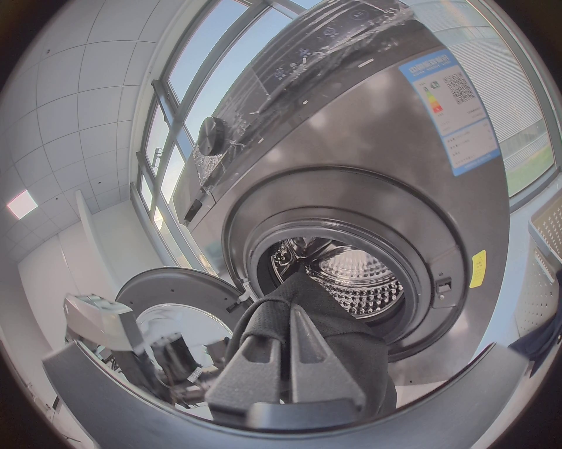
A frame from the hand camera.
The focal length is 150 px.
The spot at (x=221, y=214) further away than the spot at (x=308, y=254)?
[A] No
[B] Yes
[A] No
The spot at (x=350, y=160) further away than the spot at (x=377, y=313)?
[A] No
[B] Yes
[A] No
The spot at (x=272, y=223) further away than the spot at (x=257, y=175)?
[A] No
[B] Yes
[B] Yes
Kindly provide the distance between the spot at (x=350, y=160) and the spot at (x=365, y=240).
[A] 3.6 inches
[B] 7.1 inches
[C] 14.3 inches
[A] 3.6 inches
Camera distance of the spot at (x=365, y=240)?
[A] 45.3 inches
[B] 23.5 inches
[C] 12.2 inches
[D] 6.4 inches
[D] 6.4 inches
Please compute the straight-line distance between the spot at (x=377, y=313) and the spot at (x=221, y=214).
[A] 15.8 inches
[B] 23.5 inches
[A] 15.8 inches
